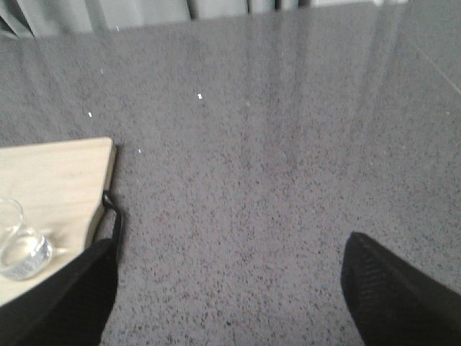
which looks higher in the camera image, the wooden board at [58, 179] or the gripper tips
In the camera image, the wooden board at [58, 179] appears higher than the gripper tips.
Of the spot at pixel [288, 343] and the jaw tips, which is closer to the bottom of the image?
The spot at pixel [288, 343] is nearer the bottom of the image than the jaw tips.
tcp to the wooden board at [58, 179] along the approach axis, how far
That'd be 26 cm.
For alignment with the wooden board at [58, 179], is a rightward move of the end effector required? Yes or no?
no
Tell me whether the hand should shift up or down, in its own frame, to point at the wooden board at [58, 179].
The gripper should go down.
